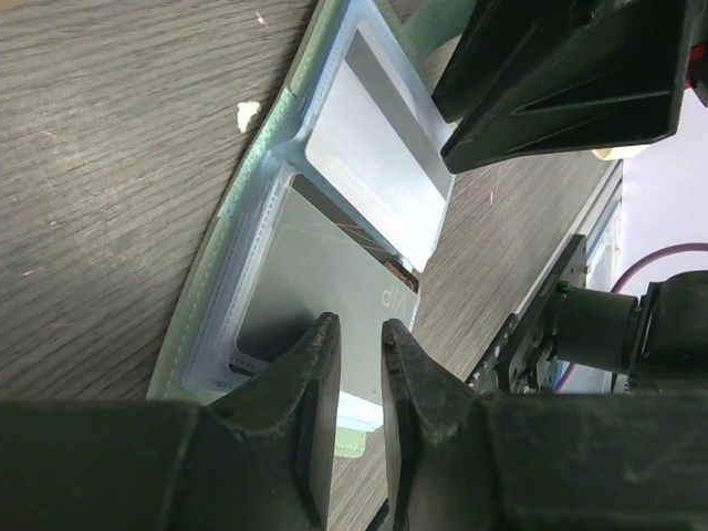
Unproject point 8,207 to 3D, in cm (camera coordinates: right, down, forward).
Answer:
(-6.9, -1.2, 9.6)

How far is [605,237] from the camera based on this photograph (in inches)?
21.61

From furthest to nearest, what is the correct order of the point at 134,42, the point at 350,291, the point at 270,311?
the point at 350,291 → the point at 270,311 → the point at 134,42

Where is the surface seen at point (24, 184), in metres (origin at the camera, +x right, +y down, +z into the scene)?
(-0.066, -0.016, 0.098)

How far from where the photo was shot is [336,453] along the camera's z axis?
0.610ft

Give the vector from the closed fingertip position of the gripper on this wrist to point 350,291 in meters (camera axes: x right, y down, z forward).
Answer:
(-0.003, -0.010, 0.012)

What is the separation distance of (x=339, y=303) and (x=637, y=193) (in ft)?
1.94

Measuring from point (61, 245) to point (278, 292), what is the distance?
0.177 ft

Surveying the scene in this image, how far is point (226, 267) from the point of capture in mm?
127

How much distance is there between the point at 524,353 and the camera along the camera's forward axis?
0.35 metres

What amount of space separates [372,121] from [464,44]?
5.0cm

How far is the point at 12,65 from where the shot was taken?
0.09 metres

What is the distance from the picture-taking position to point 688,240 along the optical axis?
0.60 metres

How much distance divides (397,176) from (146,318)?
0.327 feet

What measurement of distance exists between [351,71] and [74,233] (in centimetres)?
9.3

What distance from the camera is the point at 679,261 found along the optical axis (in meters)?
0.61

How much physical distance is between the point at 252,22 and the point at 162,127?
0.04 metres

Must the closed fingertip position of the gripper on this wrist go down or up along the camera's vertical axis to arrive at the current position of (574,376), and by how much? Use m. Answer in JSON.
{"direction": "down", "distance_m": 0.093}

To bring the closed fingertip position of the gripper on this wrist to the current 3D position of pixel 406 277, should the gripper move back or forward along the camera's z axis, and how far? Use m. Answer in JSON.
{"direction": "forward", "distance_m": 0.040}

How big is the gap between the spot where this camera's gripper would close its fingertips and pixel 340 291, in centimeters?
1.4

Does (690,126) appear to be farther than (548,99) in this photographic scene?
Yes

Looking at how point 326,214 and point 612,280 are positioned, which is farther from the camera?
point 612,280

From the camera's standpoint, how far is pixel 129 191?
114mm

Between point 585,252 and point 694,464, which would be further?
point 585,252

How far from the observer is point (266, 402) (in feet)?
0.26

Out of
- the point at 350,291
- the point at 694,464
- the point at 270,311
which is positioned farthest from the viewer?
the point at 350,291

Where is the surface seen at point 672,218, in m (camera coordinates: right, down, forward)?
(0.406, -0.060, 0.595)
